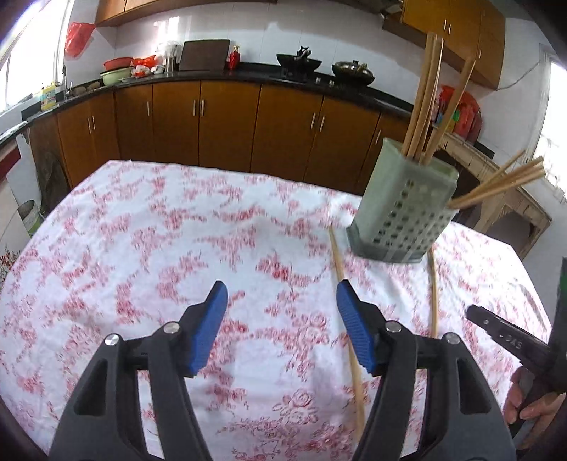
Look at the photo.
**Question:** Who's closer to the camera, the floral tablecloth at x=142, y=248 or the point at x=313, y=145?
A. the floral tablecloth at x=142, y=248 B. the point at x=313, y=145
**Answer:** A

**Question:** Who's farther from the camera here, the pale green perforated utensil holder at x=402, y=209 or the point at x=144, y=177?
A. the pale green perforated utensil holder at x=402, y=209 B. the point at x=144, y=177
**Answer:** B

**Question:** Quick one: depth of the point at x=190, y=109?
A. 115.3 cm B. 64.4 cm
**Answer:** A

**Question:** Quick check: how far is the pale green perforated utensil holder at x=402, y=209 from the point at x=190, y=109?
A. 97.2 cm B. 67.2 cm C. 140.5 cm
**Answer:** C

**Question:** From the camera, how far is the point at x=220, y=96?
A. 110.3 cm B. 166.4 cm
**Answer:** A

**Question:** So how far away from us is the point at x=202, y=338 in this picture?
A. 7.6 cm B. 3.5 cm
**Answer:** A

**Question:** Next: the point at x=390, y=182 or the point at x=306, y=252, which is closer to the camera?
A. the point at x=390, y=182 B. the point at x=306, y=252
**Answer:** A

